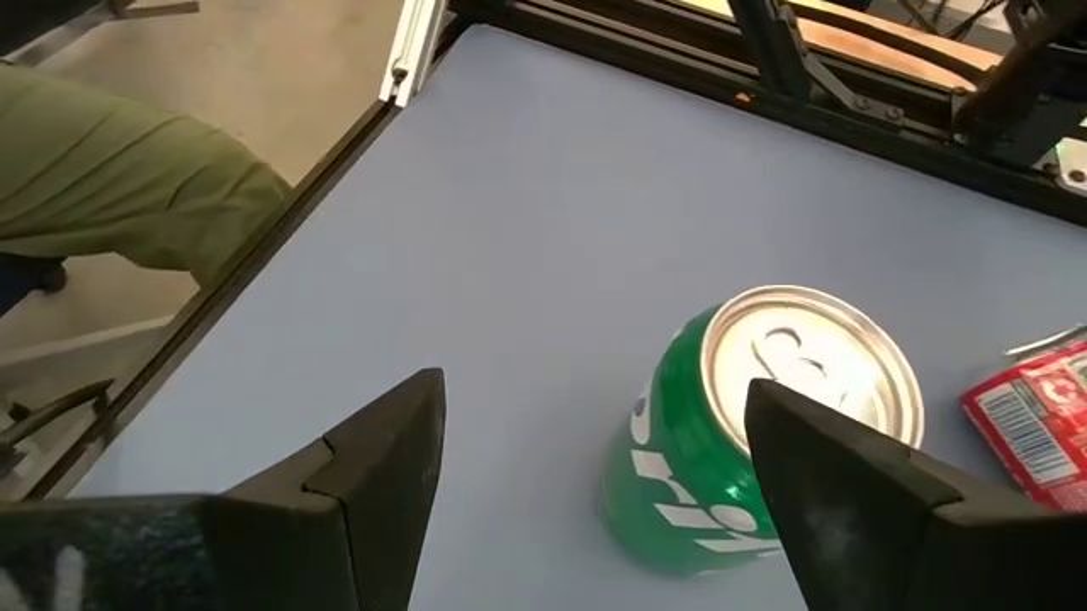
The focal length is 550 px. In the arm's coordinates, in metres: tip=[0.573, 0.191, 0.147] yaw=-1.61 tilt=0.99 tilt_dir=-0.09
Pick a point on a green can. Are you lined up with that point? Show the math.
Green can: at (700, 445)
Spot straight below the gripper: (544, 552)
Error right in the picture ≈ 0.028 m
Error up in the picture ≈ 0.002 m
Picture right, in the arm's axes = (cos(yaw), sin(yaw)) = (cos(-1.61), sin(-1.61)) = (-0.039, -0.999)
Picture up, in the arm's axes = (-sin(yaw), cos(yaw)) = (0.999, -0.039)
Move = error right × picture right + error up × picture up = 0.028 × (-0.039, -0.999) + 0.002 × (0.999, -0.039) = (0.001, -0.028) m
New position = tip + move = (0.573, 0.191) + (0.001, -0.028) = (0.574, 0.163) m
Distance to move = √(0.001² + (-0.028)²) = 0.028 m
Lined up (within 0.02 m)? 0.028 ≥ 0.02, so no
